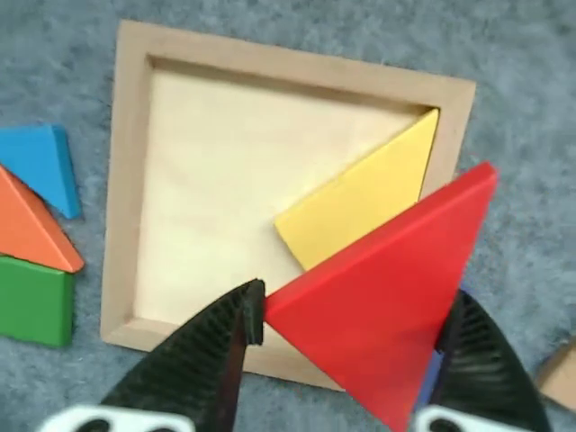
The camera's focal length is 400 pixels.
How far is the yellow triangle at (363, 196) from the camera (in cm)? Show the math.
Actual span ≈ 6.0 cm
Endpoints: (289, 248), (429, 152)
Span in the image = sqrt((429 - 289)^2 + (248 - 152)^2) = 170 px
Depth = focal length * actual span / span in the image = 400 * 6.0 / 170 = 14.1 cm
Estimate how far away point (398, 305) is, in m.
0.112
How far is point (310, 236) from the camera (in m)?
0.150
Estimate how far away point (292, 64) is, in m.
0.142
